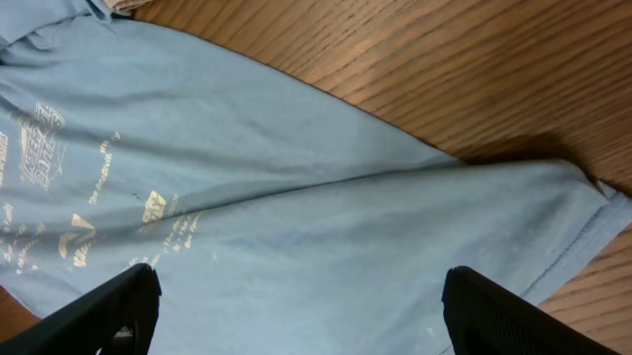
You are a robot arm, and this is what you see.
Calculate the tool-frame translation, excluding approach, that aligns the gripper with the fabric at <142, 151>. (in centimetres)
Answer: 13.7 to the left / 5.8 down
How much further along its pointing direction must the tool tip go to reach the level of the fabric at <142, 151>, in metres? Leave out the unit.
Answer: 0.210
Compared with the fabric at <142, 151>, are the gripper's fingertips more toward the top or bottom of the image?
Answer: bottom
